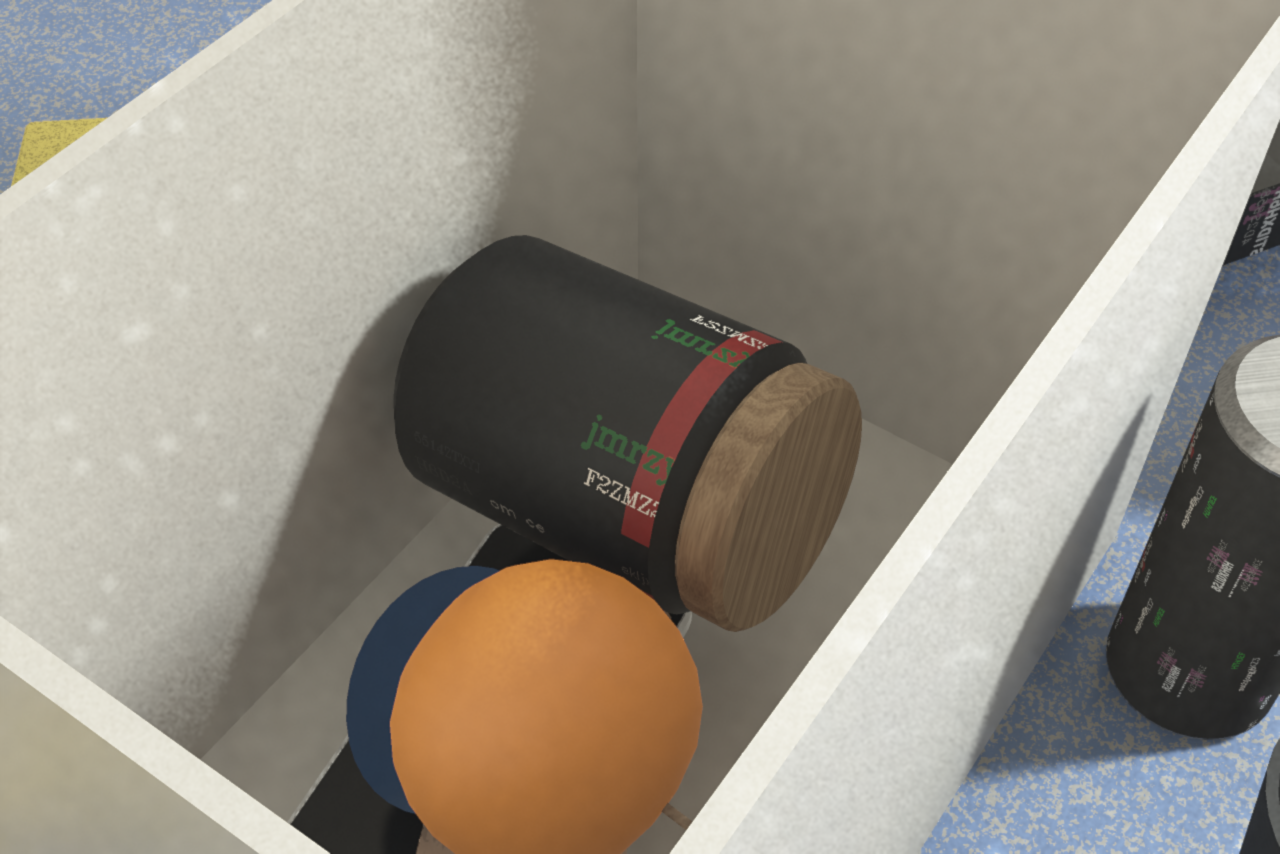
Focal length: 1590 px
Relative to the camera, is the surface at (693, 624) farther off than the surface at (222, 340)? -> Yes.
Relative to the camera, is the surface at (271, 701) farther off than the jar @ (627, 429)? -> Yes.
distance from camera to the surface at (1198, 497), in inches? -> 16.7 inches.
